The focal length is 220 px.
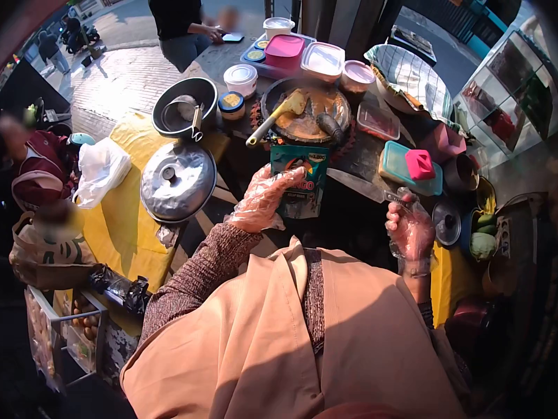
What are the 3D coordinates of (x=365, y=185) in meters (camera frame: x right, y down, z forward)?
(0.167, -0.047, 0.392)

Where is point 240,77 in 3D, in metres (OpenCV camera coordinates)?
(-0.130, -0.457, 0.631)

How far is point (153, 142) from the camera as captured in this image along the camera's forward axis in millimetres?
694

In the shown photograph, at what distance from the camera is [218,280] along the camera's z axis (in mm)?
329

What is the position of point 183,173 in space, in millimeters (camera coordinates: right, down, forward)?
(-298, -114, 622)

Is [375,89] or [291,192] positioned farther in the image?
[375,89]

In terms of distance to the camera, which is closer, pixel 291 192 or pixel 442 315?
pixel 291 192

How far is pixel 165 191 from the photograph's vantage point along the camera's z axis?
59.6 centimetres

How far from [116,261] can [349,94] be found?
3.404 feet

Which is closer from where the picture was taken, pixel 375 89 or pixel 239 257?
pixel 239 257

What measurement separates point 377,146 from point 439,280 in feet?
1.80

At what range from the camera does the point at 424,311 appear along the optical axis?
0.31 metres

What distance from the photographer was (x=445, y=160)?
2.169 ft

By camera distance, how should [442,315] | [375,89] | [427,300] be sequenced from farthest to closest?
[375,89] > [442,315] > [427,300]

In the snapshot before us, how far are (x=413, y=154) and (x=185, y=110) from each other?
2.647 feet

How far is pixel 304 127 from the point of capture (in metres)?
0.66

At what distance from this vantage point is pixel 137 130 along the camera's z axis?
0.71 meters

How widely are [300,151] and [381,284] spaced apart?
0.759ft

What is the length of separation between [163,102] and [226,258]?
658 millimetres

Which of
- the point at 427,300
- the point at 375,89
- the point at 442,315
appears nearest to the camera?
the point at 427,300

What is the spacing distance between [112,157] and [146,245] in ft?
1.22

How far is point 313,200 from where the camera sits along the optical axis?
350mm

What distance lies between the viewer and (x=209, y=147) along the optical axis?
2.204 ft
